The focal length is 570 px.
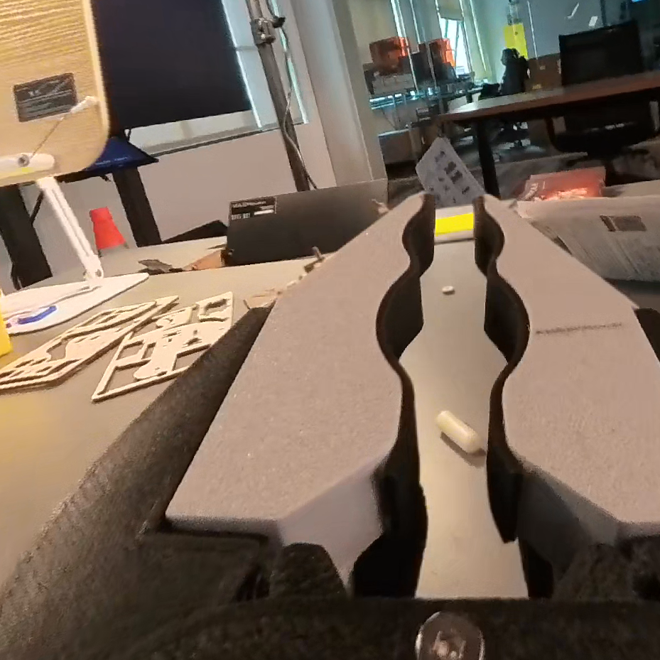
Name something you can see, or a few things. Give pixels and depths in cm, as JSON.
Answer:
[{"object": "white peg", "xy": [459, 432], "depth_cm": 26.0}]

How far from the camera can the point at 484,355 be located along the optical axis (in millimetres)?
335

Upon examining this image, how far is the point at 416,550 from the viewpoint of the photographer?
0.217 metres

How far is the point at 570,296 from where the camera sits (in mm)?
92

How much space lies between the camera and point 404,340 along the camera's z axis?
0.106 meters

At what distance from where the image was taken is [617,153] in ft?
8.760

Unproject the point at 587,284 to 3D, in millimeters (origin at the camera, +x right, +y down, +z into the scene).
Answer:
(46, -8, 94)

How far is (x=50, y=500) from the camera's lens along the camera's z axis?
33.4 centimetres

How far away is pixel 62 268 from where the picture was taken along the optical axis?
305.0cm

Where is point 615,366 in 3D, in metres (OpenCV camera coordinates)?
(0.042, 0.005, 0.078)

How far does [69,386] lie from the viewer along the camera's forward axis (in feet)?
1.587

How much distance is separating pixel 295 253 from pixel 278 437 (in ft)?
2.368
